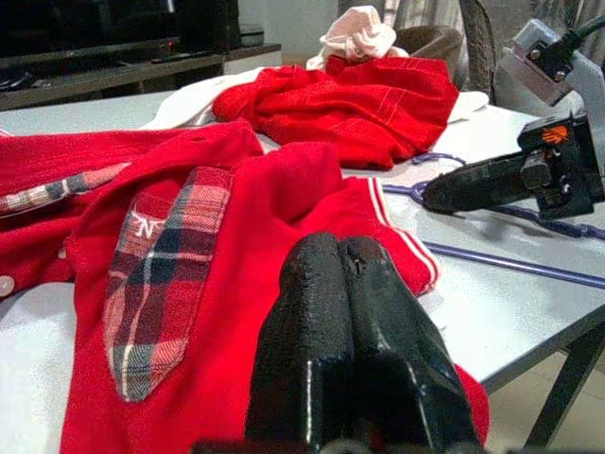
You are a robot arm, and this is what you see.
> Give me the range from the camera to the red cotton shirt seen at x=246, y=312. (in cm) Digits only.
16.5
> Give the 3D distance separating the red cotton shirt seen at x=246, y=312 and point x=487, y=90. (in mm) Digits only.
997
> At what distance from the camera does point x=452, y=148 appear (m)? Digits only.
0.418
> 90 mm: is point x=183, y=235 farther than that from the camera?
Yes.
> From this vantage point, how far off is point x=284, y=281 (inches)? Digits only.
3.1
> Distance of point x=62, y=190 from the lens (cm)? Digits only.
22.6
